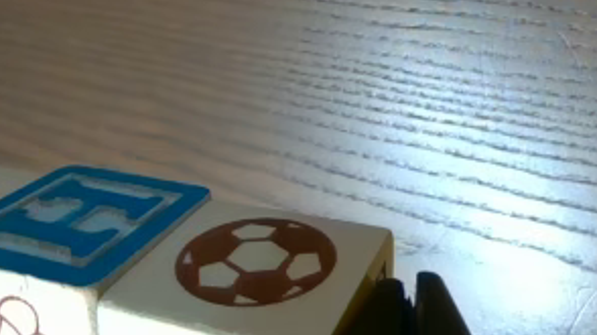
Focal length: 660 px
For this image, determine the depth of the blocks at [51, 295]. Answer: roughly 96mm
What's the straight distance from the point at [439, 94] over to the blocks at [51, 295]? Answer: roughly 137mm
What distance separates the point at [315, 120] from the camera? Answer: roughly 226mm
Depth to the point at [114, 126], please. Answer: roughly 267mm
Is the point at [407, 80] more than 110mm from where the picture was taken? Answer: yes
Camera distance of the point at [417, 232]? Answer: roughly 229mm
